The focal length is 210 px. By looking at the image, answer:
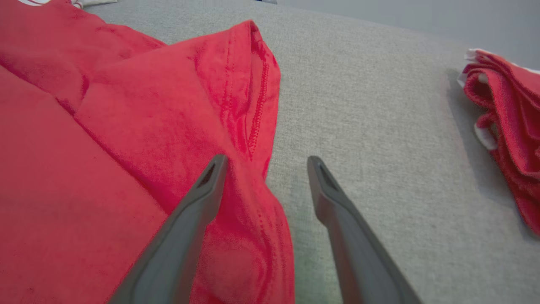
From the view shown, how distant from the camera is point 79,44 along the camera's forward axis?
6.38 inches

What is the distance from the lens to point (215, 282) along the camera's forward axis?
9.4cm

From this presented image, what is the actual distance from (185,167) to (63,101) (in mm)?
99

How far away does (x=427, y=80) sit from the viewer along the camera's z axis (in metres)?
0.189

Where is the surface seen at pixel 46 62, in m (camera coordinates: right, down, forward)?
(-0.162, -0.063, 0.142)

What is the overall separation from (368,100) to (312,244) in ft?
0.395

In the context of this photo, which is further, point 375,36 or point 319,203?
point 375,36

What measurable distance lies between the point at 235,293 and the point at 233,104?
10.8cm

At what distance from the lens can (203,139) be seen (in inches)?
4.67

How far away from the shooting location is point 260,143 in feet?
0.435

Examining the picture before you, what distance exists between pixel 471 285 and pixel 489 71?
0.149 m

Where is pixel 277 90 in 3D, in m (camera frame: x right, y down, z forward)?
(0.006, -0.044, 0.159)

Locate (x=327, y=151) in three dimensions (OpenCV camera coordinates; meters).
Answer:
(0.038, 0.001, 0.137)

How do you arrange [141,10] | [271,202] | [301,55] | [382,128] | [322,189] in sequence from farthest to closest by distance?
[141,10], [301,55], [382,128], [271,202], [322,189]

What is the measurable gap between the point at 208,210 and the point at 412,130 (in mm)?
154

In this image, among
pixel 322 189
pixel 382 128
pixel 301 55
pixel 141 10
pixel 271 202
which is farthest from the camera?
pixel 141 10

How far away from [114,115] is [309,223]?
0.431 feet

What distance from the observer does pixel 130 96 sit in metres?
0.128

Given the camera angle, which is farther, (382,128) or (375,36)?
(375,36)

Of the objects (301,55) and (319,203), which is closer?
(319,203)

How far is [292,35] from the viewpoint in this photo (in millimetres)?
210

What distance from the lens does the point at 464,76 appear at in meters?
0.185

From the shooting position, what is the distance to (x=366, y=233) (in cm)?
6.5
